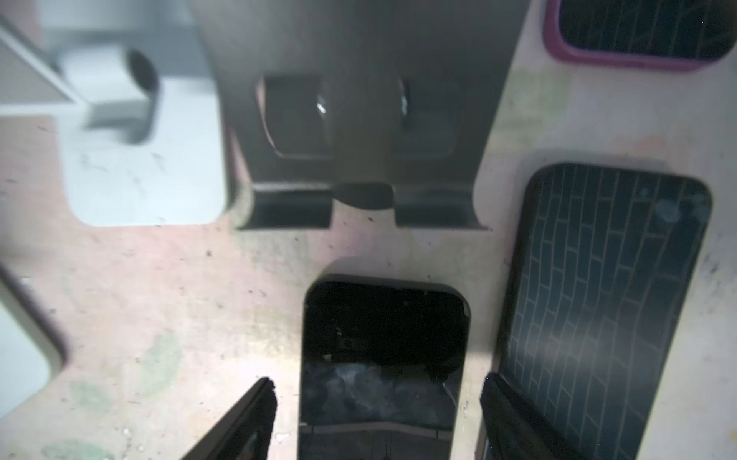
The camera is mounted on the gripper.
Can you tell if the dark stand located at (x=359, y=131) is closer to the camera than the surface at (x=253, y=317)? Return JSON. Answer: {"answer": true}
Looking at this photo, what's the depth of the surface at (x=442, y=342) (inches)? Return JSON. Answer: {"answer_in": 4.4}
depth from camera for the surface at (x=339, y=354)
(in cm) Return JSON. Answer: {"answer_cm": 11.3}
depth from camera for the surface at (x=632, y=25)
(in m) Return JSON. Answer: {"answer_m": 0.099}
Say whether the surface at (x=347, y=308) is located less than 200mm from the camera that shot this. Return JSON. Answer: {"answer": true}
